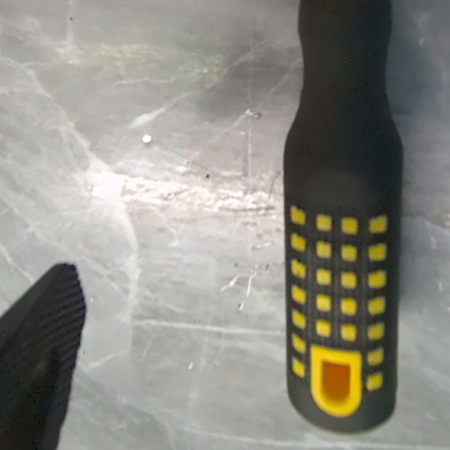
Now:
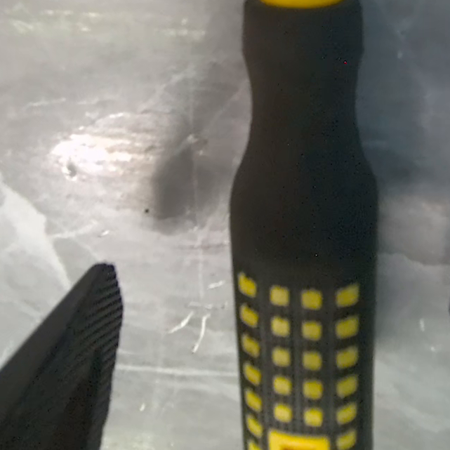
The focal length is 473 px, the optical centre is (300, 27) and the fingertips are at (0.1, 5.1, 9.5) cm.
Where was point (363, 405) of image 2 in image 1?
[389, 327]
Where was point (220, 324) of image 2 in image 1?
[265, 283]
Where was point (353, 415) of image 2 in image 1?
[381, 334]
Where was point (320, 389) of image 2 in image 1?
[355, 307]
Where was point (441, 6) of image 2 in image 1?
out of view
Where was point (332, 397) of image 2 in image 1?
[364, 315]
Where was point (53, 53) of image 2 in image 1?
[142, 40]
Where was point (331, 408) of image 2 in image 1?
[364, 326]
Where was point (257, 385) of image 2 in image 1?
[303, 305]
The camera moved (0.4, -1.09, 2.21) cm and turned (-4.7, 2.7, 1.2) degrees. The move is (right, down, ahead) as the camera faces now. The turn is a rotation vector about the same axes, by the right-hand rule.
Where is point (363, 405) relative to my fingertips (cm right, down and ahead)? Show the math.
Match in image 1: (389, 327)
Lens distortion: small
Corrected for the turn = (389, 327) rotated by (4.7, -2.7, -1.2) degrees = (368, 272)
Parallax in y = 272 - 405 = -133 px
Pixels from centre = 272 - 27 = 245 px
Depth = (focal length * move down - pixels from centre * move ahead) / parallax = (473 * (-1.09) - 245 * 2.21) / (-133) = (-515.57 - 541.45) / (-133) = -1057.02 / (-133) = 7.9 cm
Right of the camera: about 1.1 cm
Down from the camera: about 5.8 cm
Offset = (right, down, depth) - fingertips = (1.1, 5.8, 7.9) - (0.1, 5.1, 9.5) = (1.0, 0.7, -1.6) cm
Is that point where the fingertips would close? yes
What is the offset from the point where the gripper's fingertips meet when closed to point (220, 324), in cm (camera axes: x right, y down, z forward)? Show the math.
Match in image 1: (265, 283)
Lens distortion: small
Corrected for the turn = (265, 283) rotated by (4.7, -2.7, -1.2) degrees = (249, 237)
Parallax in y = 237 - 324 = -87 px
Pixels from centre = 237 - 27 = 210 px
Depth = (focal length * move down - pixels from centre * move ahead) / parallax = (473 * (-1.09) - 210 * 2.21) / (-87) = (-515.57 - 464.1) / (-87) = -979.67 / (-87) = 11.3 cm
Right of the camera: about -1.9 cm
Down from the camera: about 6.6 cm
Offset = (right, down, depth) - fingertips = (-1.9, 6.6, 11.3) - (0.1, 5.1, 9.5) = (-2.0, 1.5, 1.8) cm
Is that point where the fingertips would close? no
